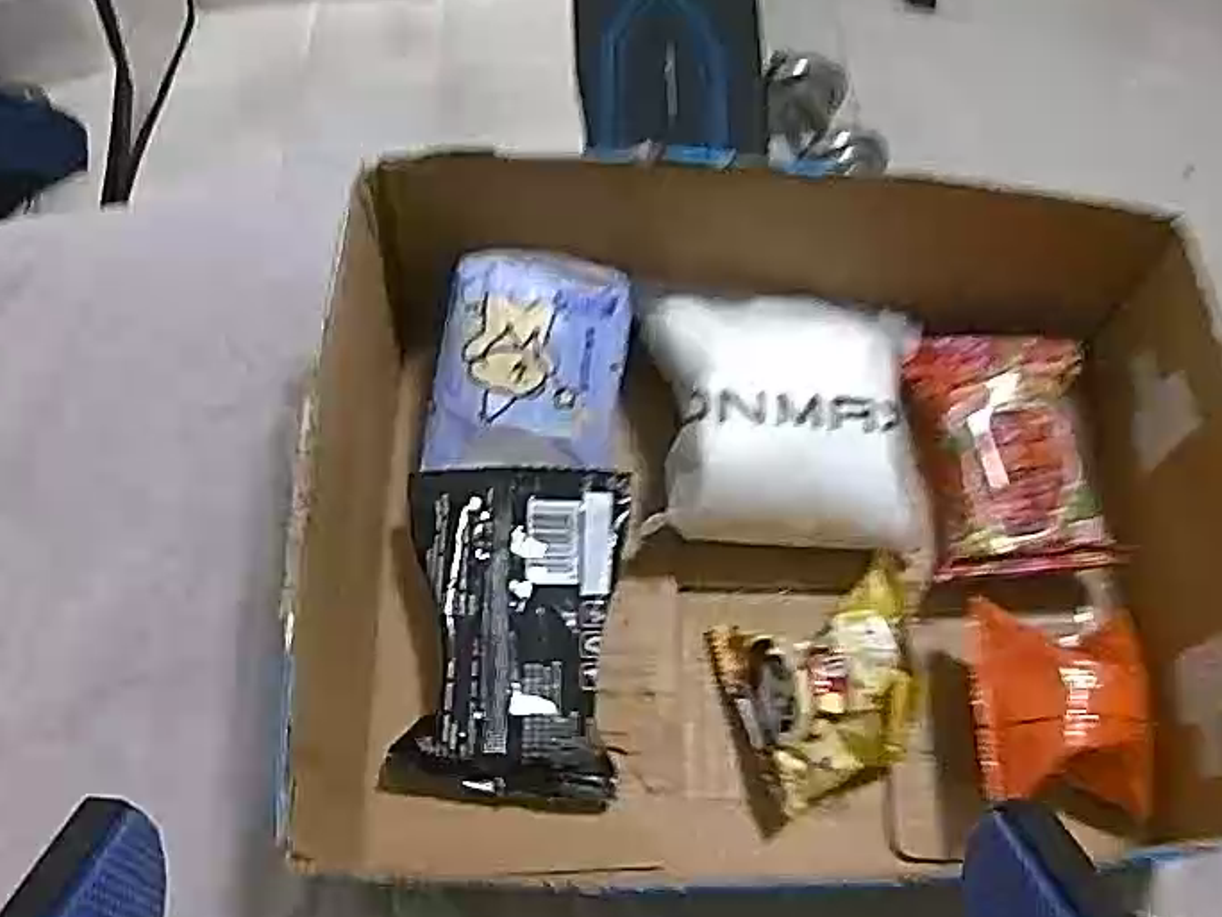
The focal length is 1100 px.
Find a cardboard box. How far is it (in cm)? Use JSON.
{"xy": [962, 256], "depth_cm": 42.2}
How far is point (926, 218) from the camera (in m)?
0.404
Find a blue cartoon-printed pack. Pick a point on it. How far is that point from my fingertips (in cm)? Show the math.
Where the fingertips would meet: pixel (552, 785), depth ≈ 13.1 cm
Blue cartoon-printed pack: pixel (535, 338), depth ≈ 40.9 cm
Ahead = object depth - fingertip depth = 40.9 - 13.1 = 27.8 cm
Right of the fingertips ≈ -0.7 cm
Down from the fingertips ≈ -9.5 cm
Straight-line distance = sqrt(ahead^2 + right^2 + down^2) = sqrt(27.8^2 + (-0.7)^2 + (-9.5)^2) = 29.4 cm
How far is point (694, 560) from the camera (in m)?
0.438
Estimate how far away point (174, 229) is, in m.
0.508
